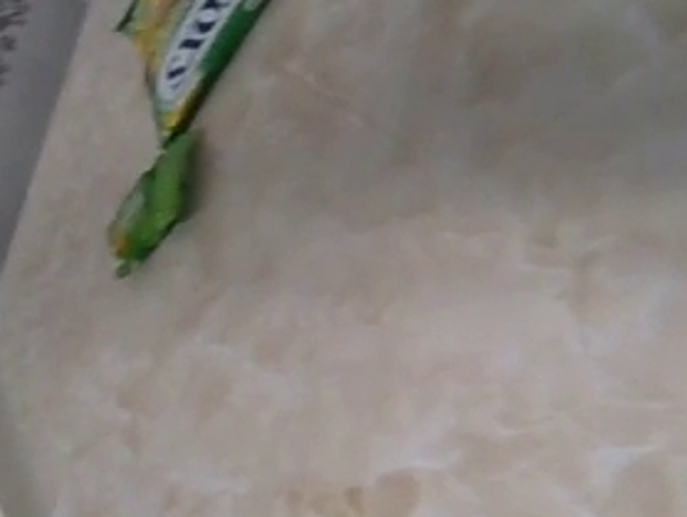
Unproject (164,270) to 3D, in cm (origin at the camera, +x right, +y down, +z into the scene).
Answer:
(-9.9, 0.7, 54.3)

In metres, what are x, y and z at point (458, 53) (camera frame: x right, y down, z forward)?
(0.047, -0.083, 0.398)

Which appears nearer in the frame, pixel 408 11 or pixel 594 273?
pixel 594 273

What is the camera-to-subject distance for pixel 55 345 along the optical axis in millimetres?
631

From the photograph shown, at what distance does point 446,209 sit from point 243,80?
0.712ft

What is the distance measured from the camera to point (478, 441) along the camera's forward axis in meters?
0.312

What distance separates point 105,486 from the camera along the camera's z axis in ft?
1.665

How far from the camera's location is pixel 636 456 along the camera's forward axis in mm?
264

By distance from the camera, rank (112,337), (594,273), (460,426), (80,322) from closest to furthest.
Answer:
1. (594,273)
2. (460,426)
3. (112,337)
4. (80,322)

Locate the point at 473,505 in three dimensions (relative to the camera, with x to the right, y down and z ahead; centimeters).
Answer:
(4.1, 7.9, 30.4)

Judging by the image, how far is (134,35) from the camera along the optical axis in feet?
2.134

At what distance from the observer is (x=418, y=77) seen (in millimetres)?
414

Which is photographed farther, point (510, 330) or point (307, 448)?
point (307, 448)

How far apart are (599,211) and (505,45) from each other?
0.315 feet

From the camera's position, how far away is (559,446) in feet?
0.936

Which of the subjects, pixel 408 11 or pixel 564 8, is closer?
pixel 564 8

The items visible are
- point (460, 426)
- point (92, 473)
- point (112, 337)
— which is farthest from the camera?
point (112, 337)

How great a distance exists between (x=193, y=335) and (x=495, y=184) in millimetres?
199

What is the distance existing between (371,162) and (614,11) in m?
0.124

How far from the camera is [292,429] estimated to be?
39.5 cm

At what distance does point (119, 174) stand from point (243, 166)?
162 mm

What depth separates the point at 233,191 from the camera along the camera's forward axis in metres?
0.511

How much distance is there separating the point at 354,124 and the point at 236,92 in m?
0.132
